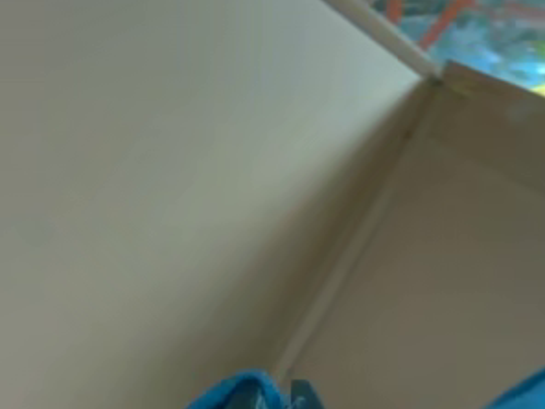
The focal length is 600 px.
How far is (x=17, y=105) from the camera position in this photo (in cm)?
56.7

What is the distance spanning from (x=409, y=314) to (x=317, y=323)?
0.657 feet

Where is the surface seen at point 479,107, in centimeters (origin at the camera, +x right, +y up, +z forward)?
(34.5, 16.1, 98.8)

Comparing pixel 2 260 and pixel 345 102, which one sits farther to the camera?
pixel 345 102

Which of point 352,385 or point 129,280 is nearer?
point 129,280

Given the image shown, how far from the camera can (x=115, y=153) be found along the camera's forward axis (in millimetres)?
672

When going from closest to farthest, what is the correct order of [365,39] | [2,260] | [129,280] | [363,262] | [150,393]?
[2,260]
[129,280]
[365,39]
[150,393]
[363,262]

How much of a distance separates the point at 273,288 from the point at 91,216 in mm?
423

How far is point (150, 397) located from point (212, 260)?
0.26 metres

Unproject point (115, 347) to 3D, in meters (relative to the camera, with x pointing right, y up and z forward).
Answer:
(-0.221, -0.200, 0.842)

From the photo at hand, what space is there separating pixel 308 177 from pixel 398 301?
0.31 metres

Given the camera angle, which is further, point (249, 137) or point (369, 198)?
point (369, 198)

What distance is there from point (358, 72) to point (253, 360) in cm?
56.0

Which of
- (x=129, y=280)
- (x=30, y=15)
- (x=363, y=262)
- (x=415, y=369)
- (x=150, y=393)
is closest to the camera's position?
(x=30, y=15)

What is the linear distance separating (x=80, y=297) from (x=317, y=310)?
1.754 feet

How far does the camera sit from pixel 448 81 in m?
1.03

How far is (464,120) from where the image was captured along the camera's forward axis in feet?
3.29

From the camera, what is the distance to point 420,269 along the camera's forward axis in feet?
3.44

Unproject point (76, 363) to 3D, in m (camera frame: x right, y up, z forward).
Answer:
(-0.263, -0.214, 0.806)

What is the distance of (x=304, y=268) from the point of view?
1073mm

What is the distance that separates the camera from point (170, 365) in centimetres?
94.7

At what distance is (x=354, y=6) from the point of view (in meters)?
0.80

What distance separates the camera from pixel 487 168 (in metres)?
0.98
